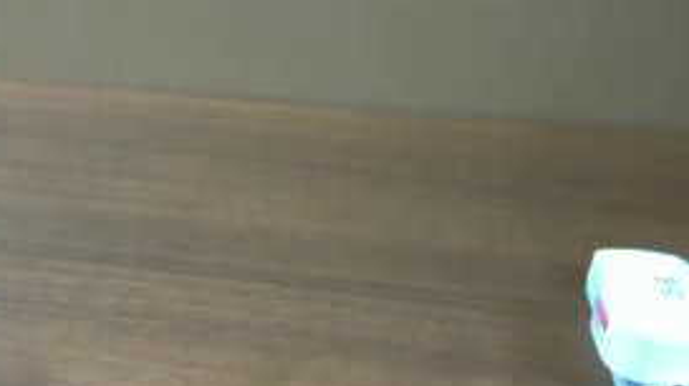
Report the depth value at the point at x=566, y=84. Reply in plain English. In this image, the depth of the point at x=566, y=84 is roughly 63cm.
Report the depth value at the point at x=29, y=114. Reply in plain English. In this image, the depth of the point at x=29, y=114 is roughly 59cm.
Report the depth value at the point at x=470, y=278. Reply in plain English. In this image, the depth of the point at x=470, y=278 is roughly 45cm.
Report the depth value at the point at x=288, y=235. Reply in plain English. In this image, the depth of the point at x=288, y=235 is roughly 48cm.
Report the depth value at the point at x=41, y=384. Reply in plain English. In this image, the depth of the point at x=41, y=384 is roughly 36cm.
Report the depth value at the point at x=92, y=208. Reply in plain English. In this image, the depth of the point at x=92, y=208 is roughly 49cm.
